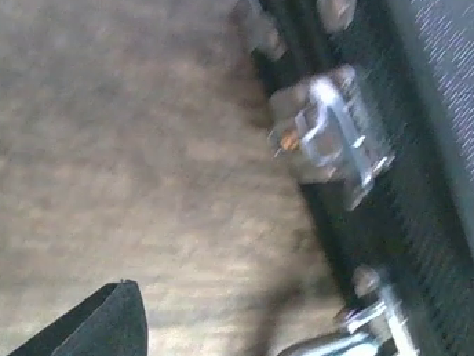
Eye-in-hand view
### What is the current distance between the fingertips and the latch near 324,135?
Estimated at 1.9 inches.

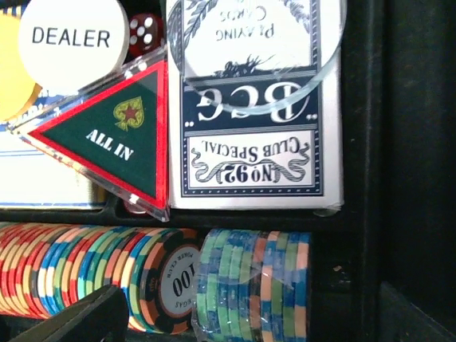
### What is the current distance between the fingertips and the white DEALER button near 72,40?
Estimated at 4.8 inches.

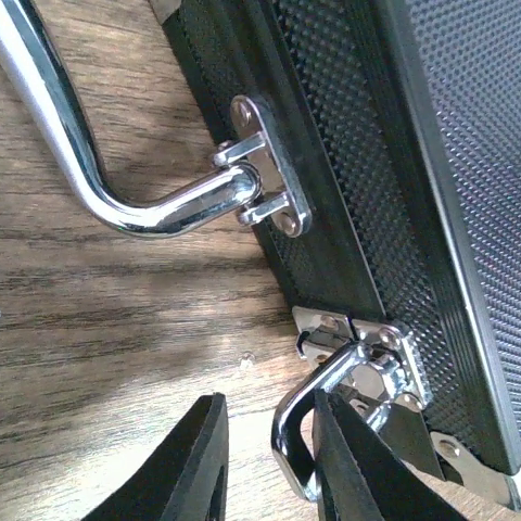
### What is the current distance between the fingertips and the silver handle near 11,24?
Estimated at 3.9 inches.

